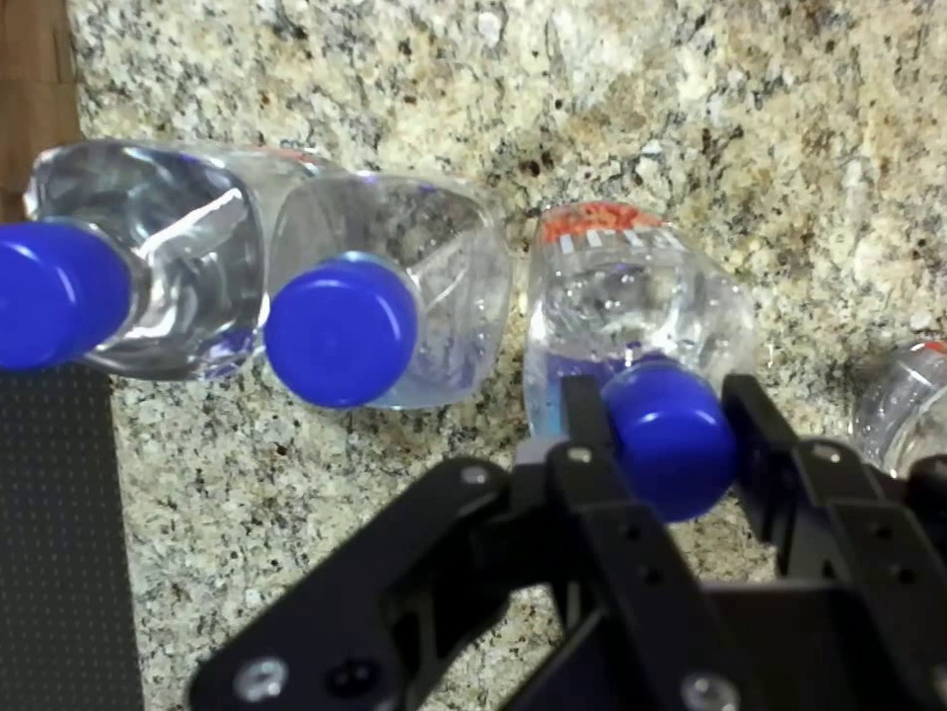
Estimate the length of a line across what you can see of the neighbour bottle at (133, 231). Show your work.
Real span ≈ 5.8 cm
Opposite edges: (125, 374), (139, 142)
Apparent span = √((139 − 125)² + (374 − 142)²) = 232 px
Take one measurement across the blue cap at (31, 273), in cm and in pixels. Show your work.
Real span ≈ 2.9 cm
Opposite edges: (27, 223), (39, 366)
Apparent span = √((39 − 27)² + (366 − 223)²) = 144 px
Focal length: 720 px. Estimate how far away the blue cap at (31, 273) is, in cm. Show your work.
Distance = focal length × real span ÷ apparent span = 720 × 2.9 ÷ 144 = 14.5 cm
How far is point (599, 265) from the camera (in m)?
0.188
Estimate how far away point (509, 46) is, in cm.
30.0
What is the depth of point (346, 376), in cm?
14.7
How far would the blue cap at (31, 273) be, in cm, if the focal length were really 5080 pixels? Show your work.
Distance = focal length × real span ÷ apparent span = 5080 × 2.9 ÷ 144 = 102.3 cm
